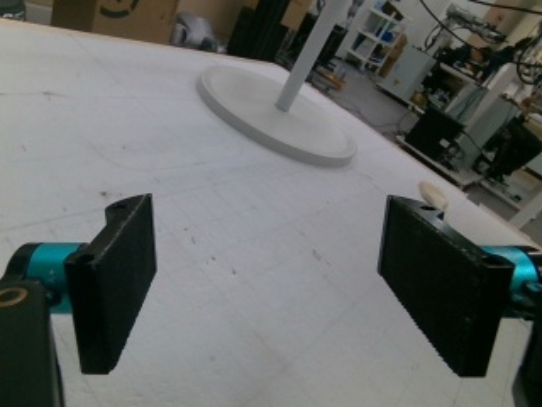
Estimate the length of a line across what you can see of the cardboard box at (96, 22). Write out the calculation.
True size: about 58.1 cm
Edges: (51, 22), (173, 22)
Size in the image = 173 - 51 = 122 px
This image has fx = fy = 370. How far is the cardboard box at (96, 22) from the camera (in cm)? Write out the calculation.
Depth = focal length * true size / size in the image = 370 * 58.1 / 122 = 176.2 cm
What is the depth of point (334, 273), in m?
0.250
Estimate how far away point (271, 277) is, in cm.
22.1
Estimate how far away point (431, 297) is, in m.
0.082
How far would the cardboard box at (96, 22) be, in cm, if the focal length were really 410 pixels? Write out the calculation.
Depth = focal length * true size / size in the image = 410 * 58.1 / 122 = 195.3 cm
